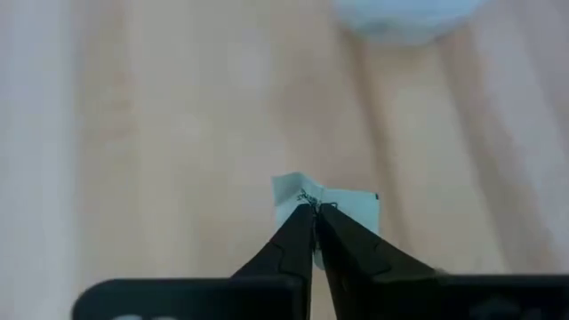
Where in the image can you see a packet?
(342, 206)

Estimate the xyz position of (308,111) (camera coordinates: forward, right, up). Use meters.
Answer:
(0.157, 0.012, 0.028)

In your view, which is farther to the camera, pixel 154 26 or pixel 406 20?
pixel 154 26

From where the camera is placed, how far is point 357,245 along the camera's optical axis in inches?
2.81

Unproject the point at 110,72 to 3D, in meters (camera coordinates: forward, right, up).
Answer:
(0.179, -0.111, 0.057)

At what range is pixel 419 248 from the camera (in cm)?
13.6

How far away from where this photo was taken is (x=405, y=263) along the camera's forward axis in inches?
2.45

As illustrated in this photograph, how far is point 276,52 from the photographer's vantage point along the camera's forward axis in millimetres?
167

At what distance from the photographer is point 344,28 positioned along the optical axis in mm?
164

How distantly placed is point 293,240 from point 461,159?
11.0 centimetres

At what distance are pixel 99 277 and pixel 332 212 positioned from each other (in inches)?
5.36

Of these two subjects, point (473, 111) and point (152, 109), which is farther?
point (152, 109)

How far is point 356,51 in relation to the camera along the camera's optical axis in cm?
16.1

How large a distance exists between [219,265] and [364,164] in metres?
0.090

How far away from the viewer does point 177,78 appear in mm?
172

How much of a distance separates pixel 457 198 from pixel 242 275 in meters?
0.122

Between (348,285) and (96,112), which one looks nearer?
(348,285)

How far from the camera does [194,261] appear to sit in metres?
0.148
